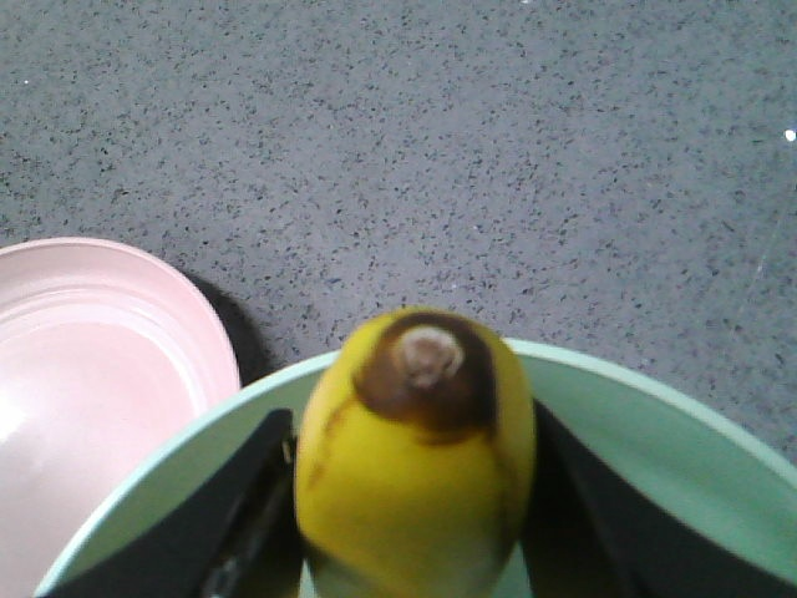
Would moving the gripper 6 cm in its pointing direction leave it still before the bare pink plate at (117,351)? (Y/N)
Y.
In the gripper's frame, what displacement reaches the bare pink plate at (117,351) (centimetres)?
Left: 12.5 cm, down: 5.2 cm, forward: 14.4 cm.
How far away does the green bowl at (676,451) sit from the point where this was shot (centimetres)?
14.7 cm.
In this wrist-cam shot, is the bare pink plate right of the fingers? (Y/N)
N.
